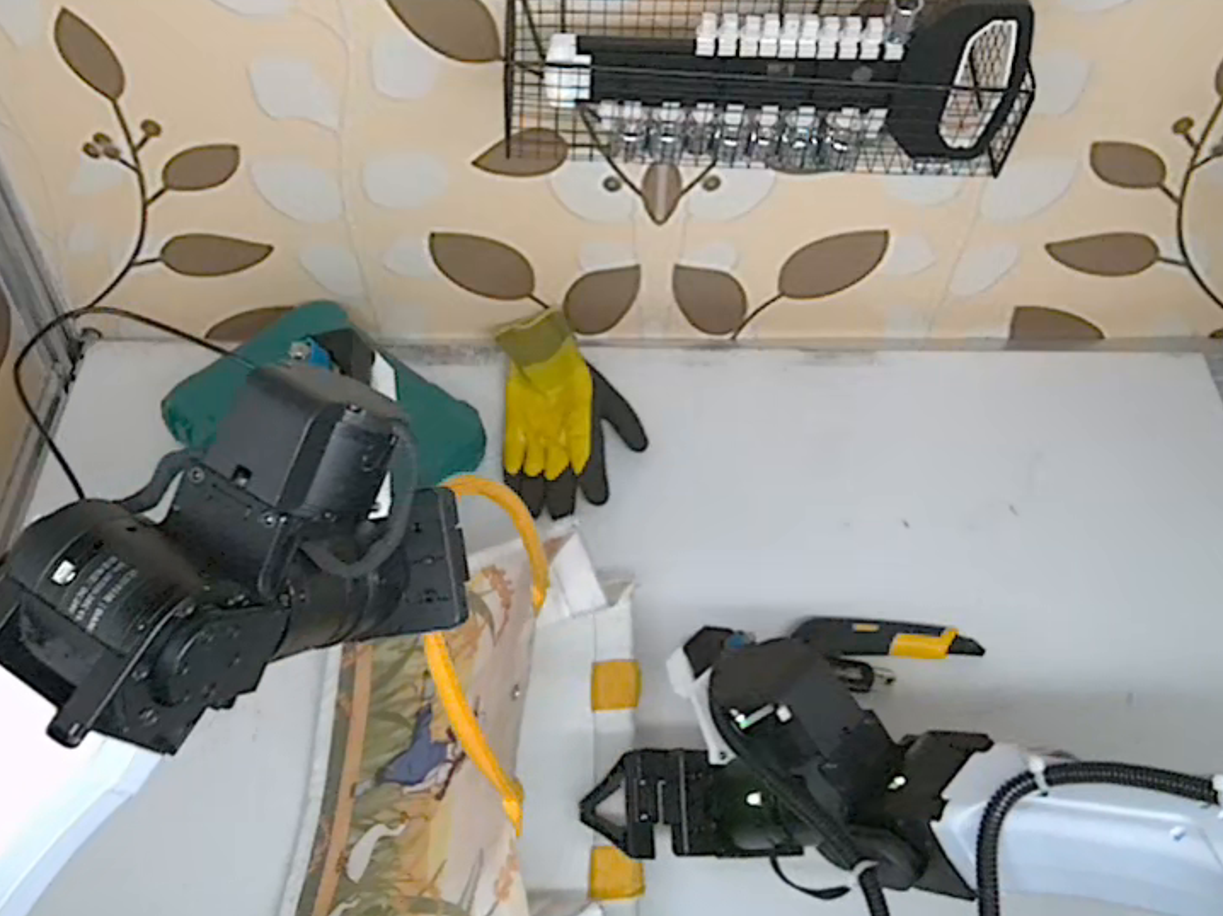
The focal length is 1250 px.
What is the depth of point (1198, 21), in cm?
99.9
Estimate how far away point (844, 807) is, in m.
0.694
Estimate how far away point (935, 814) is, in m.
0.628
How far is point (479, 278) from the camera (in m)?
1.204
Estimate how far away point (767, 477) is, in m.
1.137
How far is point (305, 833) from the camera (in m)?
0.909
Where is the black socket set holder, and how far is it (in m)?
(946, 72), 0.848 m
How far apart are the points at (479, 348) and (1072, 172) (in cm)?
56.6
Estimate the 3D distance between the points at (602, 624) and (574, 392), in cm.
28.8
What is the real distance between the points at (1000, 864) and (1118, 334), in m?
0.806
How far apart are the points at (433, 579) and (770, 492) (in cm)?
59.7
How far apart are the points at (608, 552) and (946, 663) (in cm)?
29.4
